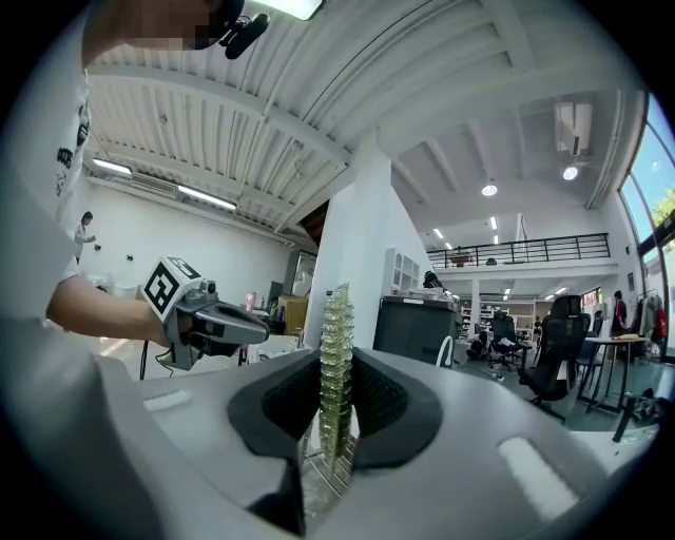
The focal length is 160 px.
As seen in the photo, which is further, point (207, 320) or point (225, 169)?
point (225, 169)

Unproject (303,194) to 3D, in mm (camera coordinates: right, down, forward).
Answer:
(-532, -1138, 2342)

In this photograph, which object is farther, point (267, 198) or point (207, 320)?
point (267, 198)

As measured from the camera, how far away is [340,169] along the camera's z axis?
1.571m

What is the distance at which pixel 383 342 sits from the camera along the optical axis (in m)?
1.006

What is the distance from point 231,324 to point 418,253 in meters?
3.256

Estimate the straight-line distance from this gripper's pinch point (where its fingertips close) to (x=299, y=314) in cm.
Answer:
181.9

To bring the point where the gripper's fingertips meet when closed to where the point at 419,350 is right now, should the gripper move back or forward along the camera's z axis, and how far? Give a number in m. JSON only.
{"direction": "forward", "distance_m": 0.734}

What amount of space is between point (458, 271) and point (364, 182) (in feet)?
17.294

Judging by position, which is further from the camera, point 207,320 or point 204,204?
point 204,204

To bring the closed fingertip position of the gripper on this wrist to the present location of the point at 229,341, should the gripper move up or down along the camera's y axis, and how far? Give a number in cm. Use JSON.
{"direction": "down", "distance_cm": 5.8}

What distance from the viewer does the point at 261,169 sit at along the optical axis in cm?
195.6

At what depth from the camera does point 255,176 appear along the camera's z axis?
209.7 cm

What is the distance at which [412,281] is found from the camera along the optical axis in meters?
2.563

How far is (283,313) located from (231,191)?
2.150 meters

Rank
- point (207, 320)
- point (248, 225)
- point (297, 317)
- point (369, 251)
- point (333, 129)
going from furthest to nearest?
point (248, 225) > point (297, 317) > point (333, 129) > point (369, 251) > point (207, 320)

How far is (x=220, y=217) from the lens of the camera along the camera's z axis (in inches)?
117.46

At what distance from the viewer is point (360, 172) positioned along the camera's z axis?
1.237 metres

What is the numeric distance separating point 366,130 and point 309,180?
3.645ft

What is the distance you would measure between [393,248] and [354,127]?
1.669m

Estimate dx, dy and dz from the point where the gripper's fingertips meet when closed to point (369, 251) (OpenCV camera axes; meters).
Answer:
(0.219, -0.154, 0.914)

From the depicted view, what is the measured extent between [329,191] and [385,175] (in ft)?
2.990

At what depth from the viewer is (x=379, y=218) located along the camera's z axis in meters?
1.106

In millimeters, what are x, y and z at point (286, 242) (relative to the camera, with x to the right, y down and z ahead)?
(-1261, -621, 3820)

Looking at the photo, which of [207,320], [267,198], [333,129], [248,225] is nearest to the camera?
[207,320]

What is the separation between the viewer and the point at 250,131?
1.324 meters

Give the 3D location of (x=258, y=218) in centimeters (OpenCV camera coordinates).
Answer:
(-182.8, -112.8, 341.9)
